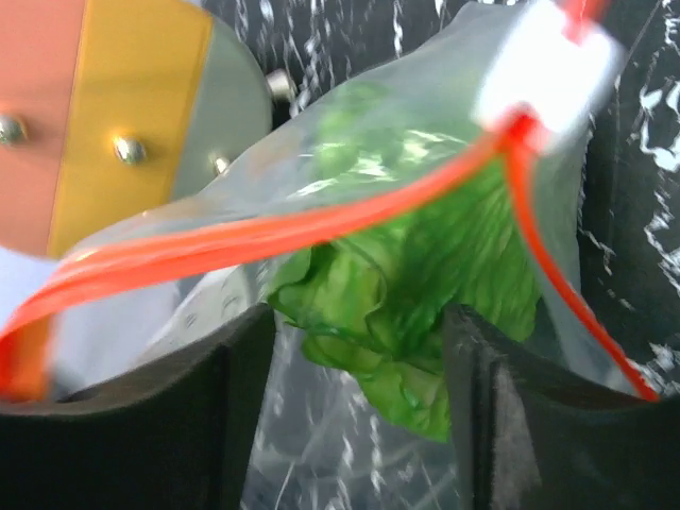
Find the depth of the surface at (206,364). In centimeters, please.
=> 9.5
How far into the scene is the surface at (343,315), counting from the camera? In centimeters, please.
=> 14.7
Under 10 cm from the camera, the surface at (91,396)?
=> Yes
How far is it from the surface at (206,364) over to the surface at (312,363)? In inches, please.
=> 12.6
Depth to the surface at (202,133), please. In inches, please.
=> 15.4
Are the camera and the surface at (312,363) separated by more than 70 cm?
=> No
